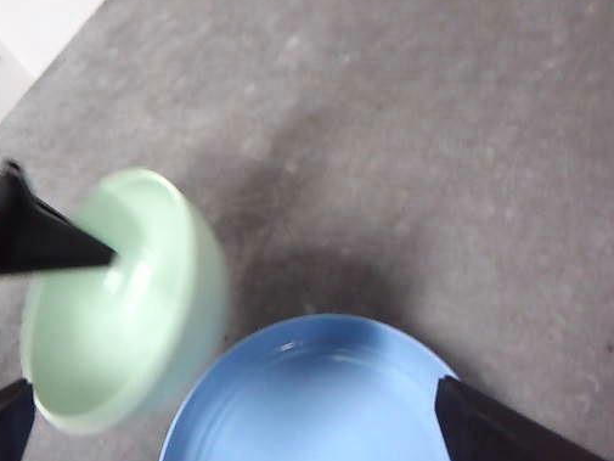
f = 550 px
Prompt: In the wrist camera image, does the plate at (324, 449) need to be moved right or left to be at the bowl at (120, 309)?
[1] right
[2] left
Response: [2]

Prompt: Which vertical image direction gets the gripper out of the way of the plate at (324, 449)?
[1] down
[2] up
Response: [2]

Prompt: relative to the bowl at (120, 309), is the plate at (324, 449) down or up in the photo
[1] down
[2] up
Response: [1]

